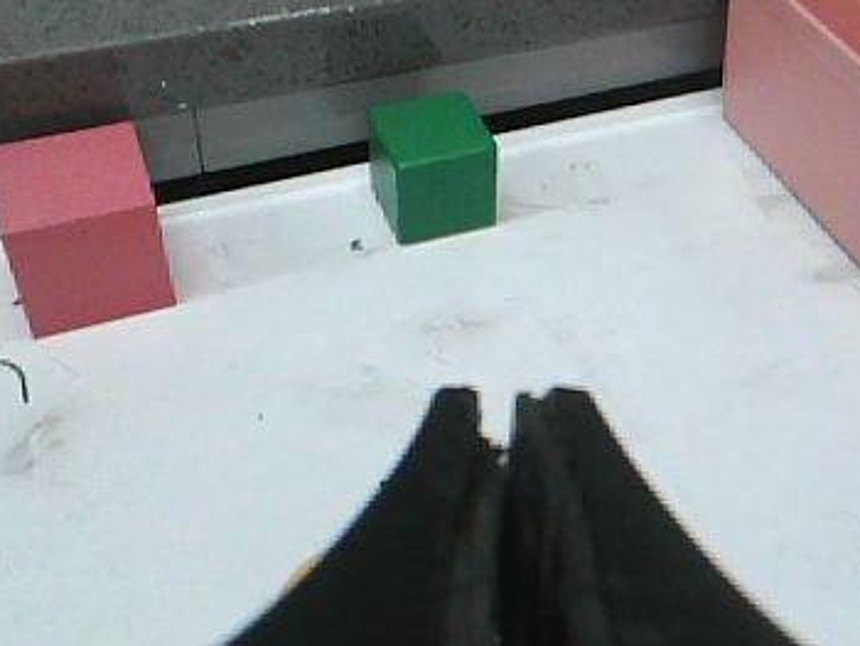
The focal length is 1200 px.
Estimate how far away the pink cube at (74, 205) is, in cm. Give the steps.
Physical span ≈ 8.0 cm
Endpoints: (57, 136), (102, 320)
Span in the image = √((102 − 57)² + (320 − 136)²) = 189 px
Distance from the camera = focal length × physical span / span in the image = 1200 × 8.0 / 189 = 50.8 cm
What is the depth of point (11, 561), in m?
0.429
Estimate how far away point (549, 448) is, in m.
0.107
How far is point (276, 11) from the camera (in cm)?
54.0
